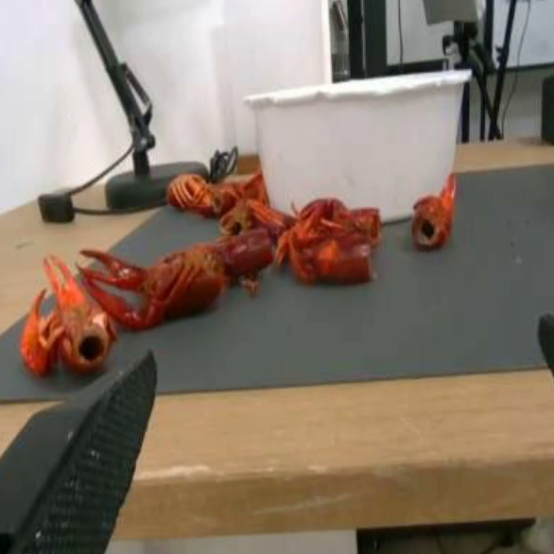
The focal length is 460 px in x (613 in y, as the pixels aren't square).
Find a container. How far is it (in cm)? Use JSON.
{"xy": [361, 141], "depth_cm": 38.1}
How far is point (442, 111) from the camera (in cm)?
39.0
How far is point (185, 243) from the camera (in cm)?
44.2
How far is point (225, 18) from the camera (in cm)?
72.3
